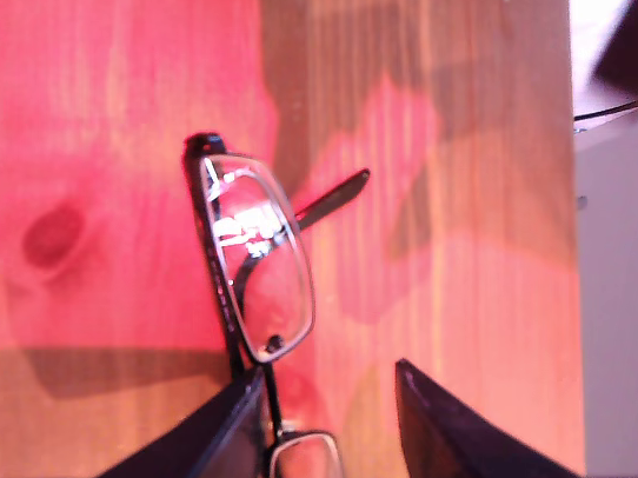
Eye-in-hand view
Of the surface at (522, 264) and the surface at (205, 439), which one is farther from the camera?
the surface at (522, 264)
Of the surface at (1, 170) and the surface at (440, 212), which one is farther from the camera?
the surface at (440, 212)
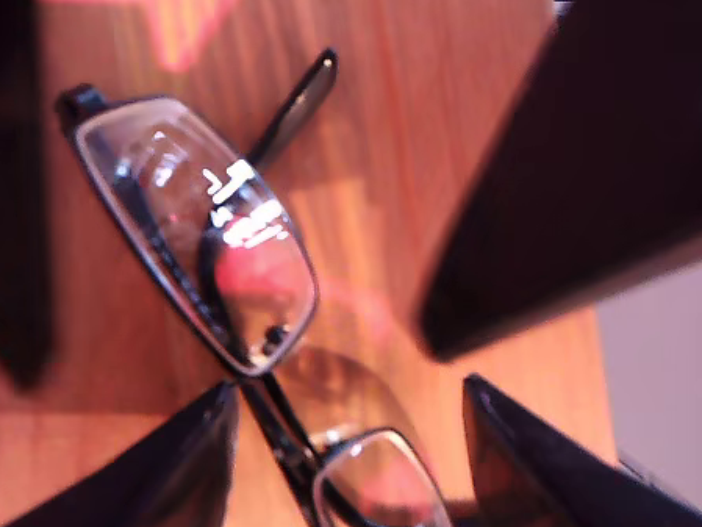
Of the surface at (194, 412) and the surface at (371, 293), which one is farther from the camera?
the surface at (371, 293)
Of the surface at (676, 383) and the surface at (229, 397), which one is farther from the camera?
the surface at (676, 383)
